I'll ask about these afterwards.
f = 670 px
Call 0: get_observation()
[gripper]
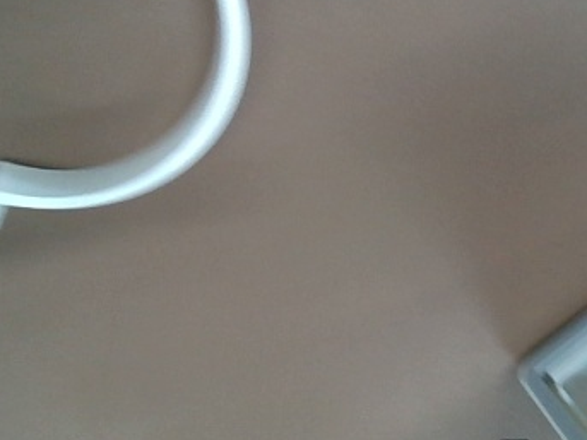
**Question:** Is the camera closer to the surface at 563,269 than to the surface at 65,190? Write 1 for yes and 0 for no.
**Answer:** 0

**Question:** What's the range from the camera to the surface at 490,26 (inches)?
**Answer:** About 13 inches

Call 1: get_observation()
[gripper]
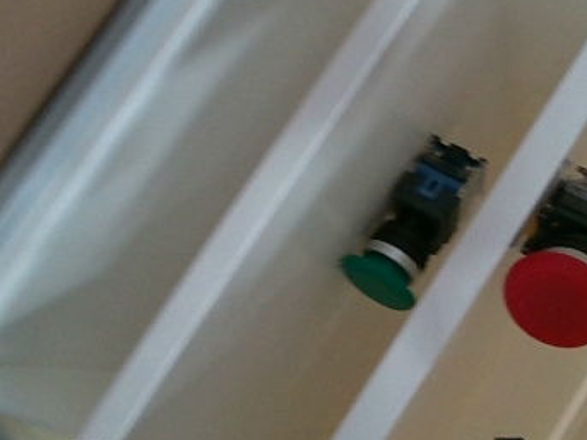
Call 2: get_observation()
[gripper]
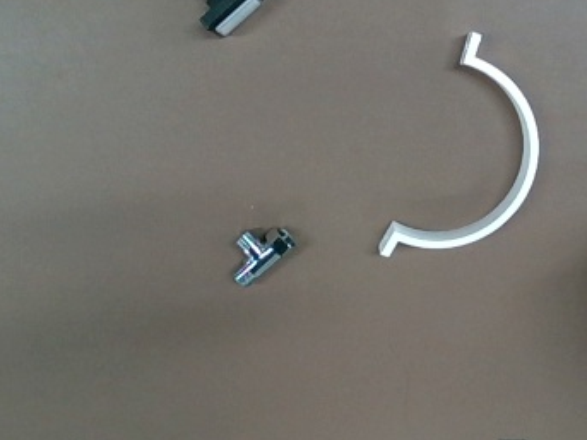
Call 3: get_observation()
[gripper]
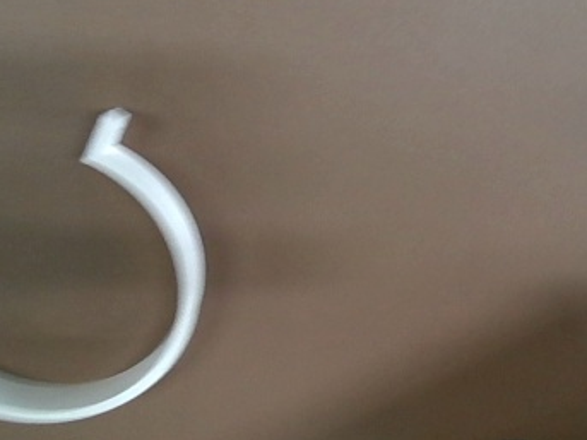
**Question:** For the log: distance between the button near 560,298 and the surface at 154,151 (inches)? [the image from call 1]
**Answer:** About 6 inches

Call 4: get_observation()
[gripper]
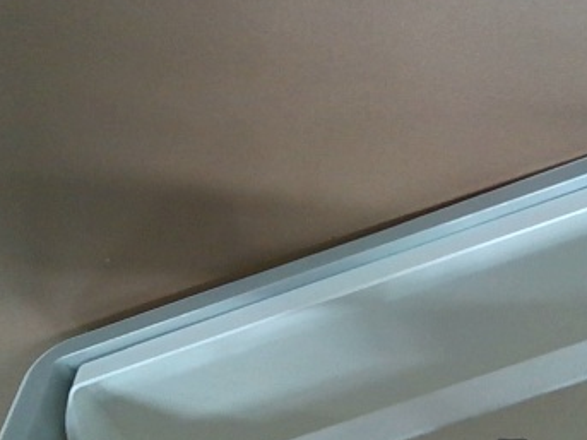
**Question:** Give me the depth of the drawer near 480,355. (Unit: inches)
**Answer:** About 10 inches

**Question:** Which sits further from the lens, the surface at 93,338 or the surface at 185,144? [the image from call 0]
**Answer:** The surface at 93,338

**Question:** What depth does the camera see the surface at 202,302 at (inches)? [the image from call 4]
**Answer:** About 10 inches

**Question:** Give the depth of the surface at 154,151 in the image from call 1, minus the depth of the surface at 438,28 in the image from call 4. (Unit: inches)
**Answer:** 2 inches

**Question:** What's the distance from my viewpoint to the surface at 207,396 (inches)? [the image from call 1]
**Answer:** About 9 inches

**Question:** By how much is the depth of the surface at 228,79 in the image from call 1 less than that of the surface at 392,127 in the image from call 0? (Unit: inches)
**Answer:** 4 inches

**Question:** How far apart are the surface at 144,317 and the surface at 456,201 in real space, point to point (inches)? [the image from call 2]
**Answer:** About 11 inches

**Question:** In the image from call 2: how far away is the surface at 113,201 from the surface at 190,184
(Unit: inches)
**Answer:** About 3 inches

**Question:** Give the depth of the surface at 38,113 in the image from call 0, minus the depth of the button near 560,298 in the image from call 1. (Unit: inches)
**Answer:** 3 inches

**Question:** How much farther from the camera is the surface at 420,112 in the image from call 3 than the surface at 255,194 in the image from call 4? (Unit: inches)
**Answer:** 4 inches

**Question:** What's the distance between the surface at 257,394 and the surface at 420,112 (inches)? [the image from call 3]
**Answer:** About 8 inches

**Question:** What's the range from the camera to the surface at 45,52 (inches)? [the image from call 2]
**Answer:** About 22 inches

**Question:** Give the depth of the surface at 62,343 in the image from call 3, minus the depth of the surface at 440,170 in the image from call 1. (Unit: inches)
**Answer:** 4 inches

